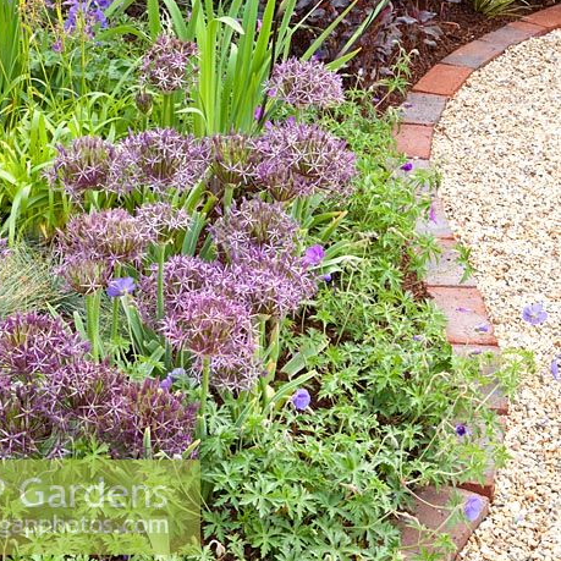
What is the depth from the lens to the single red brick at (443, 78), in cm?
439.5
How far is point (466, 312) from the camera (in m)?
2.994
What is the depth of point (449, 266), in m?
3.180
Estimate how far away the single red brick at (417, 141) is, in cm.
390.6
